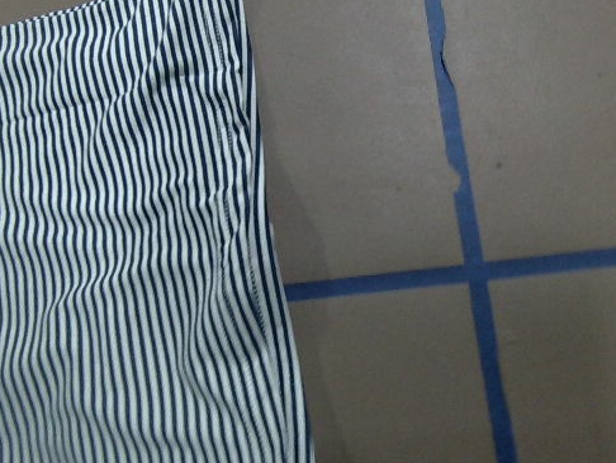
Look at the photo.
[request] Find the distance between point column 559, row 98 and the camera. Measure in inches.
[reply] 12.8 inches
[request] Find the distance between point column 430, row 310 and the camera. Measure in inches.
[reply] 12.2 inches
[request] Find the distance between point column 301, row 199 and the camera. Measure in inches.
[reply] 13.3 inches
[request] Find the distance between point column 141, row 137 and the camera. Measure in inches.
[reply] 14.3 inches
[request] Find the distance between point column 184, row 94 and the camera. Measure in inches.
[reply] 14.1 inches
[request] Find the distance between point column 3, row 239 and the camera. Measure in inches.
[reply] 14.1 inches
